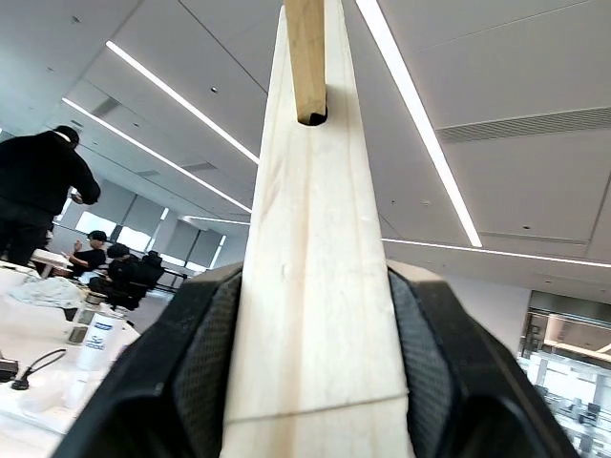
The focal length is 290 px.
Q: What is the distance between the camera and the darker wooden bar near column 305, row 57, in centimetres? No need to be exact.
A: 10
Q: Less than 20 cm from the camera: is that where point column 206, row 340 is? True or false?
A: true
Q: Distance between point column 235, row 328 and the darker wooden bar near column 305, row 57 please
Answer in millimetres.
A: 92
